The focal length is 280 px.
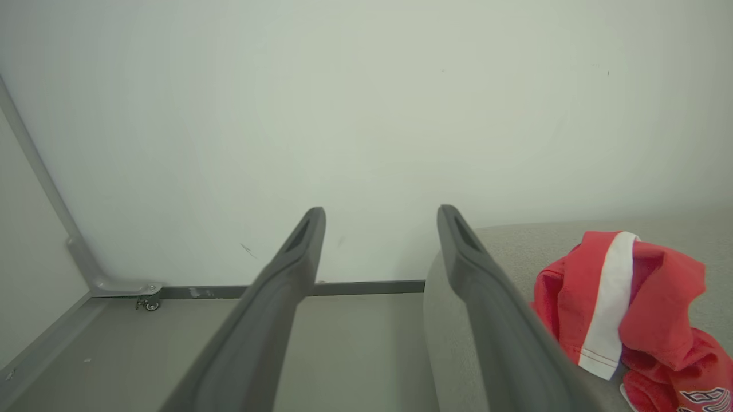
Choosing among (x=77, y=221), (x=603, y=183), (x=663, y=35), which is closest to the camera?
(x=663, y=35)

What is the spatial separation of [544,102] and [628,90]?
0.178m

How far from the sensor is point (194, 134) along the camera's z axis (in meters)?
0.674

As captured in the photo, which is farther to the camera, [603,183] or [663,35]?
[603,183]

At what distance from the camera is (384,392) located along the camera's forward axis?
0.649m

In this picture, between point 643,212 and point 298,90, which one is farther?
point 643,212

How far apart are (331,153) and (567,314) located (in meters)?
0.560

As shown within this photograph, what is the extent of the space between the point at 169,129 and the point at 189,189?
0.509 ft

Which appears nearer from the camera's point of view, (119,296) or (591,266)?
(591,266)

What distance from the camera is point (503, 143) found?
0.656 meters

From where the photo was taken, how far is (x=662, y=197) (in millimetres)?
705

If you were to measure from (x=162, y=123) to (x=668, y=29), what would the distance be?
1104 mm

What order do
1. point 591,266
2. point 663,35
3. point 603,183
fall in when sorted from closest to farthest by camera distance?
1. point 591,266
2. point 663,35
3. point 603,183

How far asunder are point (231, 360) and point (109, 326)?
3.634 feet

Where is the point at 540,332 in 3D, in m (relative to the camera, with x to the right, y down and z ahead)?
(0.038, 0.023, 0.062)

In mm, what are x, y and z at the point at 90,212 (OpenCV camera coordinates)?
(-790, -40, 789)

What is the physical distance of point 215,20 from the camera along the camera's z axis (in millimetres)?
561

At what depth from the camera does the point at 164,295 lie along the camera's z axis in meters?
0.916

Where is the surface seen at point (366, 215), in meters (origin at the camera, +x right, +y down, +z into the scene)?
(-0.002, -0.031, 0.767)

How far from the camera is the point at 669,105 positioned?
0.594 m

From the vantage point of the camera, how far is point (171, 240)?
82.6cm

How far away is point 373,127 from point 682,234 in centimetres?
60.6

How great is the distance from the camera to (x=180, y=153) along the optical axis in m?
0.697
